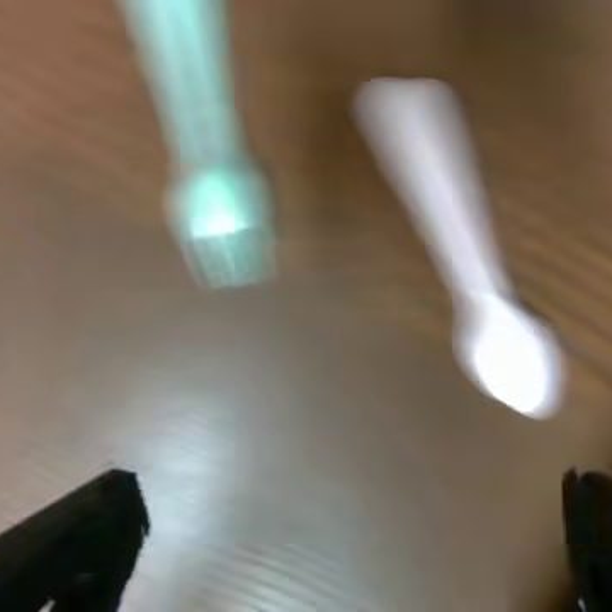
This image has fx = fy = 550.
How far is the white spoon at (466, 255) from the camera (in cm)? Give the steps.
Actual size ≈ 16.3 cm
Opposite edges: (393, 79), (535, 418)
Size in pixels = √((535 − 393)² + (418 − 79)²) = 368 px
Depth = focal length × actual size ÷ size in pixels = 550 × 16.3 ÷ 368 = 24.4 cm
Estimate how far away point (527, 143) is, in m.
0.239
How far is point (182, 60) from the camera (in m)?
0.226
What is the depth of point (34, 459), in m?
0.241
